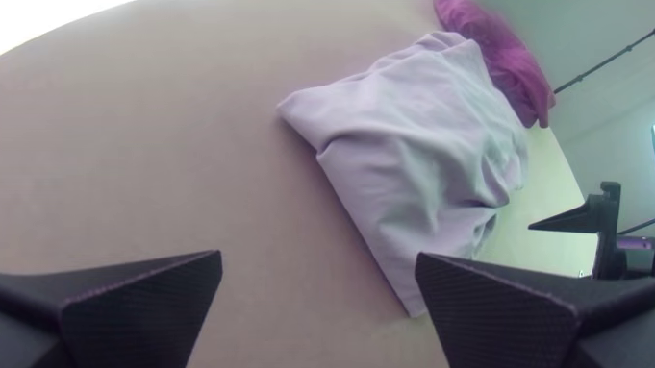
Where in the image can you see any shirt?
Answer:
(417, 142)
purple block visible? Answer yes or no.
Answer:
No.
